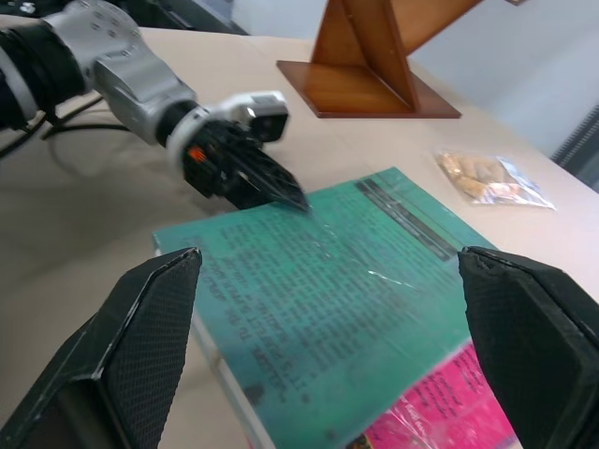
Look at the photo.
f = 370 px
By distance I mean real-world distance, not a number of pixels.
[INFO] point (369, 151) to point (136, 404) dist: 0.445 meters
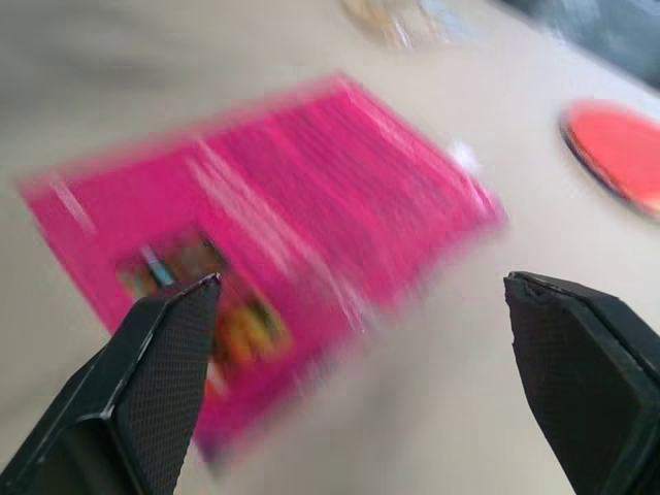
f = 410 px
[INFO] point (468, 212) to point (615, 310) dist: 0.187 meters
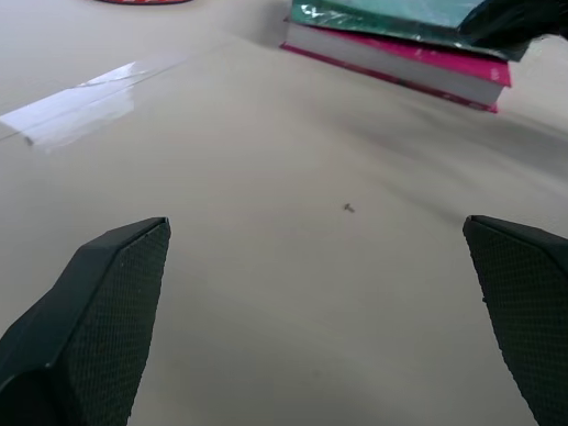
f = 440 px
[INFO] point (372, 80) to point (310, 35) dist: 0.079 meters
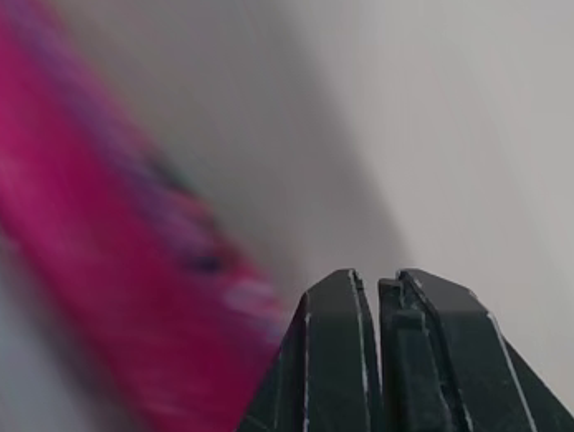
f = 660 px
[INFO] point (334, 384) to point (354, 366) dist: 0.004 meters
